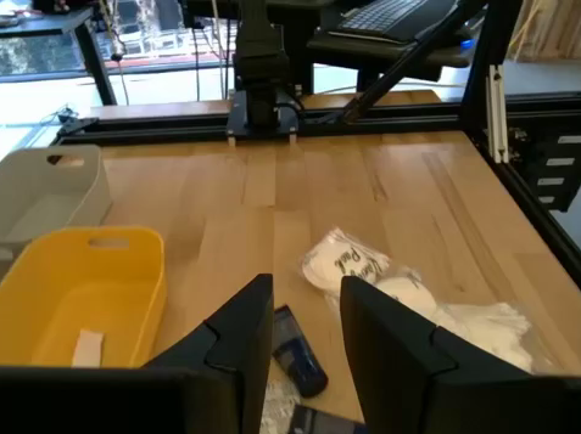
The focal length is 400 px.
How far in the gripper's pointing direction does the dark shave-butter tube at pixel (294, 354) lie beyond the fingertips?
19.7 cm
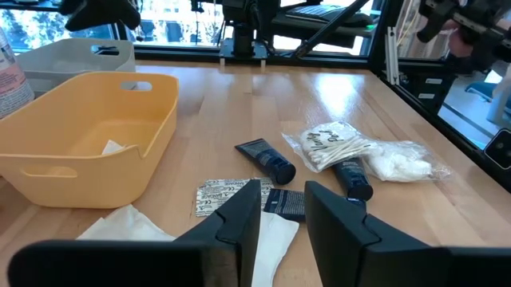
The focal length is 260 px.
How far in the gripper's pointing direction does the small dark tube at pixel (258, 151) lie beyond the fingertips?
22.2 cm
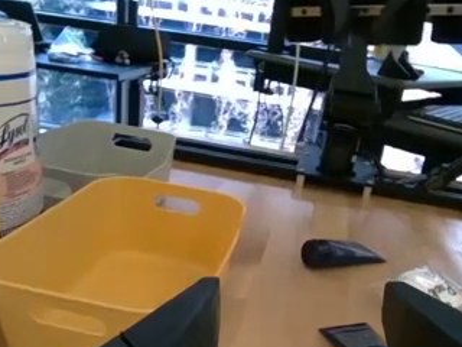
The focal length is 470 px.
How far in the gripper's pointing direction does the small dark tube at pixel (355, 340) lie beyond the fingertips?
22.3 cm
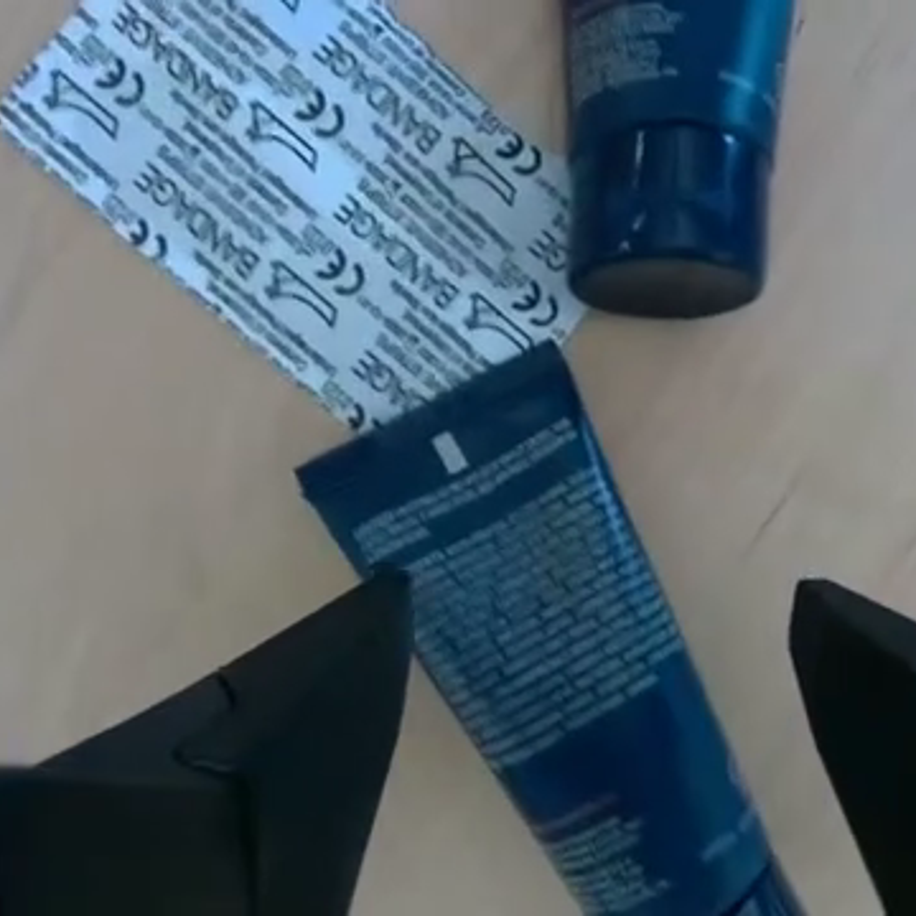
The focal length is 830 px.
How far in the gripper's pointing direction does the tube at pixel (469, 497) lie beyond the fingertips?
1.9 cm
